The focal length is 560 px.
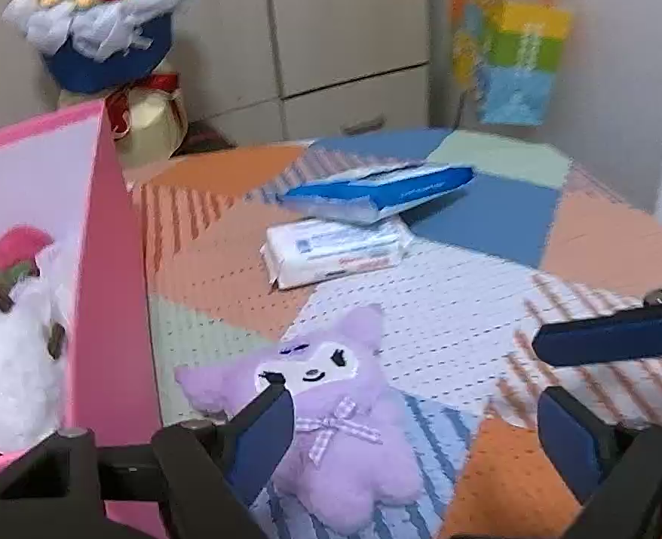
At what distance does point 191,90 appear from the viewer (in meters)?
0.986

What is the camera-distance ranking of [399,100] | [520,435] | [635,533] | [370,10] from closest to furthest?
[635,533]
[520,435]
[370,10]
[399,100]

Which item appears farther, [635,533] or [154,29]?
[154,29]

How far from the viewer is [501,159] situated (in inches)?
18.92

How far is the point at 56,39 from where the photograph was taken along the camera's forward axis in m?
0.597

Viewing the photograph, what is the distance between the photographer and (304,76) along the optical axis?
106.7cm

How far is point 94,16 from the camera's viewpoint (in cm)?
60.4

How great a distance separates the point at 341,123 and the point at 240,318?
2.934 feet

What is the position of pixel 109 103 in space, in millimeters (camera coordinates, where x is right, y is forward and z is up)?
(-320, 736, 232)

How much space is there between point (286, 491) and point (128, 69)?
2.117 ft

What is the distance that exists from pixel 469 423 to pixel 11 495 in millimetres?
222

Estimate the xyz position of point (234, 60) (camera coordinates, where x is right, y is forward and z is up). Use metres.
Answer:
(-0.186, 0.988, 0.384)

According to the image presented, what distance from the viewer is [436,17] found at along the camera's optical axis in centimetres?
109.2

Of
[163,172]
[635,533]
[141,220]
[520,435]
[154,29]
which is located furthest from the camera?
[154,29]

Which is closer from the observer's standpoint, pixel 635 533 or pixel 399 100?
pixel 635 533

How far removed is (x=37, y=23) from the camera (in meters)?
0.587

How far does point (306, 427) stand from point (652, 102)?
65.4 centimetres

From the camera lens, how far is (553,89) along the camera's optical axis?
0.816m

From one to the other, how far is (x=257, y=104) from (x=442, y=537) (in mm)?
966

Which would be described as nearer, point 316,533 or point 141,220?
point 316,533

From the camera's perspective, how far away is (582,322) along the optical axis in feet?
0.600

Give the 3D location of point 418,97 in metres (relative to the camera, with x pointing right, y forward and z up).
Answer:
(0.189, 1.204, 0.384)

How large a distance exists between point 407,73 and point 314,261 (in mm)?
938
